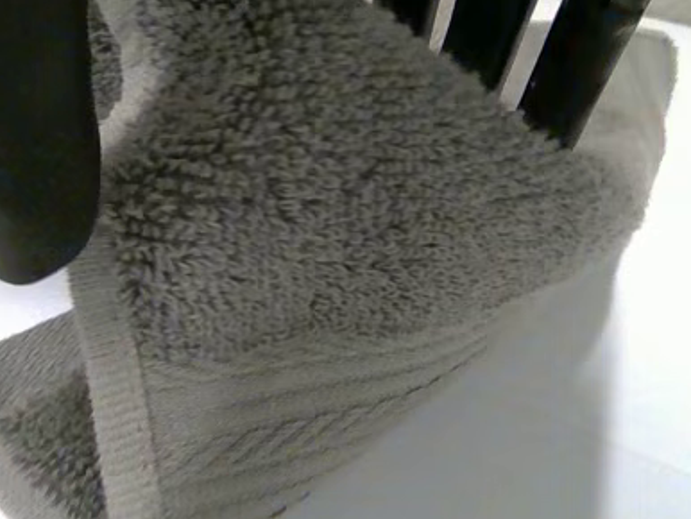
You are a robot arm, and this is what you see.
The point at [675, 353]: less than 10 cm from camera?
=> Nope
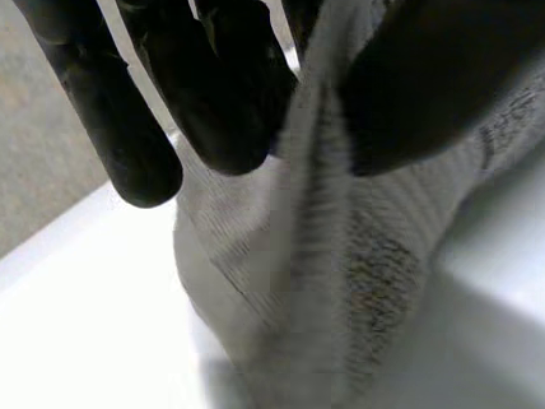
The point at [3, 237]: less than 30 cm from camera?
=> Nope
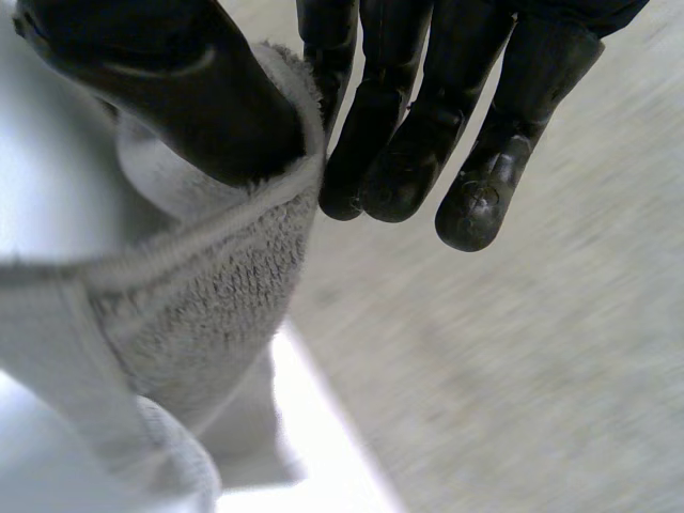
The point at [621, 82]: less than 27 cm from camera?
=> Nope
